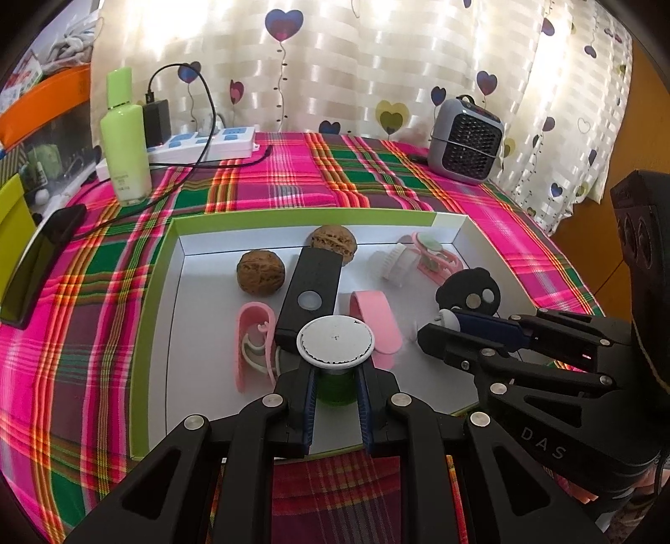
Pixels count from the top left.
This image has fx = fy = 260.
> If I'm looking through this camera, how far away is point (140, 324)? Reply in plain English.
Approximately 9.3 centimetres.
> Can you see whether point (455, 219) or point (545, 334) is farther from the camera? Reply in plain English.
Point (455, 219) lies farther out.
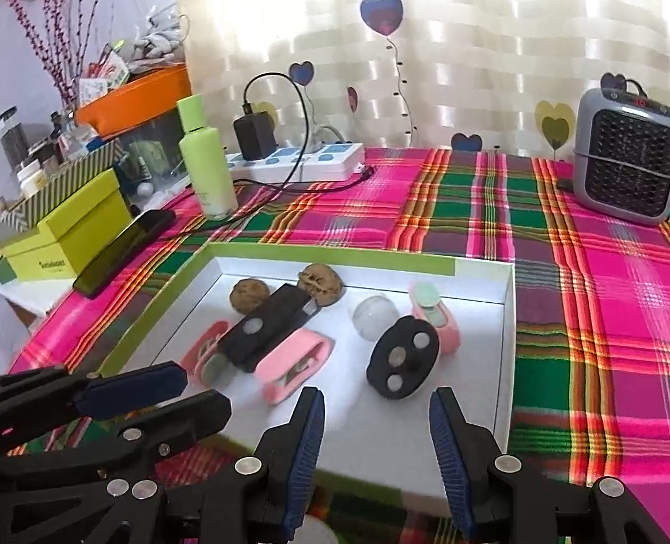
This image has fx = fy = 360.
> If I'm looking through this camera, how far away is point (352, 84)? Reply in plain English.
Approximately 49.8 centimetres.
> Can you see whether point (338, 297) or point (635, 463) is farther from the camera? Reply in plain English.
Point (338, 297) lies farther out.
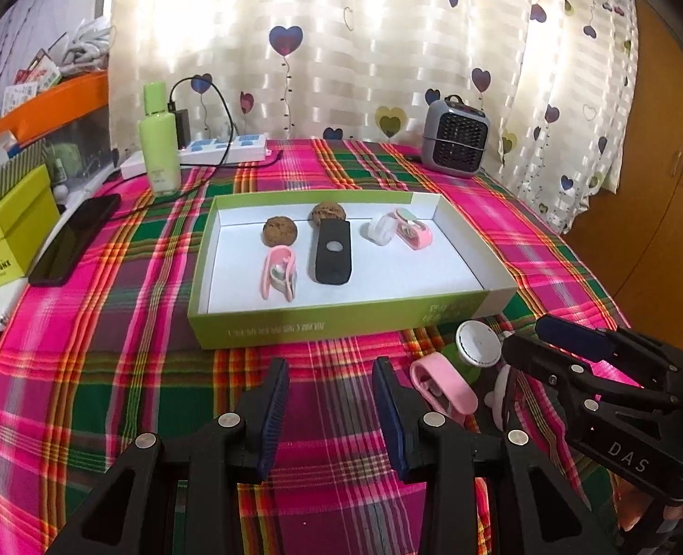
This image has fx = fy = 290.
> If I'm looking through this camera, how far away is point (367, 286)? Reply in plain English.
Approximately 22.6 centimetres.
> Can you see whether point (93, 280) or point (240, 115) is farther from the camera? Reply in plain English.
Point (240, 115) lies farther out.
